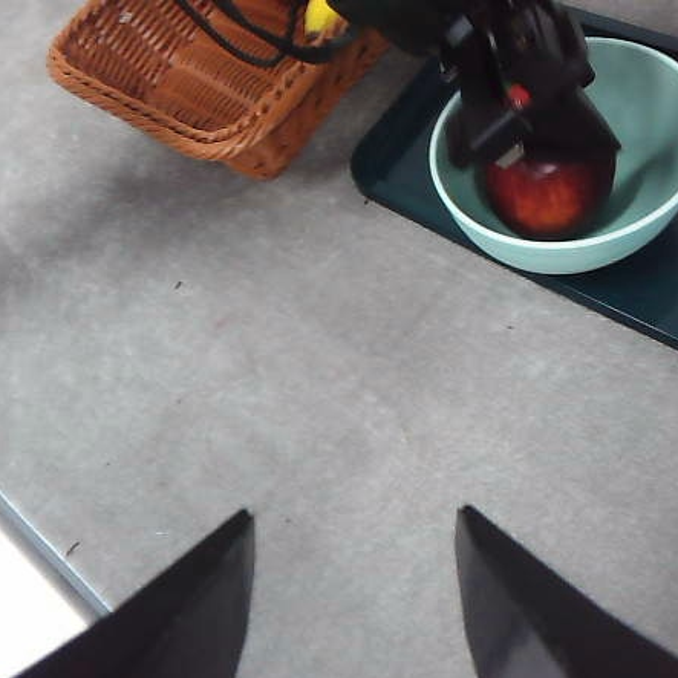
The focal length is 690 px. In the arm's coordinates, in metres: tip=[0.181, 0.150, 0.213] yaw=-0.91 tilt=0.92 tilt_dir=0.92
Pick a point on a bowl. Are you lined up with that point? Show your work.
Bowl: at (661, 124)
Spot straight below the gripper: (496, 658)
Error right in the image ~ 0.104 m
Error up in the image ~ 0.225 m
Image right, in the arm's axes = (cos(yaw), sin(yaw)) = (cos(-0.91), sin(-0.91)) = (0.614, -0.790)
Image up, in the arm's axes = (-sin(yaw), cos(yaw)) = (0.790, 0.614)
Move = error right * image right + error up * image up = 0.104 * (0.614, -0.790) + 0.225 * (0.790, 0.614) = (0.242, 0.056) m
Target = tip + move = (0.181, 0.150) + (0.242, 0.056) = (0.423, 0.206) m
Length of the move = sqrt(0.242**2 + 0.056**2) = 0.248 m
Lined up (within 0.02 m)? 0.248 >= 0.02, so no
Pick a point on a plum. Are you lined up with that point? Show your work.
Plum: at (547, 190)
Spot straight below the gripper: (496, 658)
Error right in the image ~ 0.048 m
Error up in the image ~ 0.183 m
Image right, in the arm's axes = (cos(yaw), sin(yaw)) = (cos(-0.91), sin(-0.91)) = (0.614, -0.790)
Image up, in the arm's axes = (-sin(yaw), cos(yaw)) = (0.790, 0.614)
Move = error right * image right + error up * image up = 0.048 * (0.614, -0.790) + 0.183 * (0.790, 0.614) = (0.174, 0.074) m
Target = tip + move = (0.181, 0.150) + (0.174, 0.074) = (0.355, 0.224) m
Length of the move = sqrt(0.174**2 + 0.074**2) = 0.189 m
Lined up (within 0.02 m)? 0.189 >= 0.02, so no
